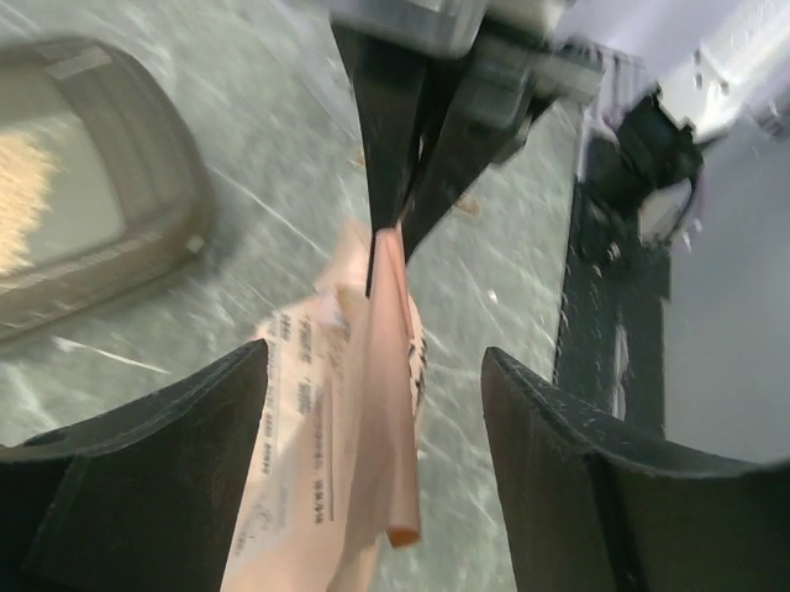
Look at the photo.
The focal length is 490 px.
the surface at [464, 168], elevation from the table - 294 millimetres.
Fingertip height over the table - 273 millimetres.
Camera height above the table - 414 millimetres.
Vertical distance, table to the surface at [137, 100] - 78 millimetres.
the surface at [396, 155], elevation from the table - 287 millimetres.
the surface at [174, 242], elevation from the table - 74 millimetres.
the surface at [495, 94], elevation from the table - 325 millimetres.
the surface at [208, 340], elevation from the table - 0 millimetres.
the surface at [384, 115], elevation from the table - 305 millimetres.
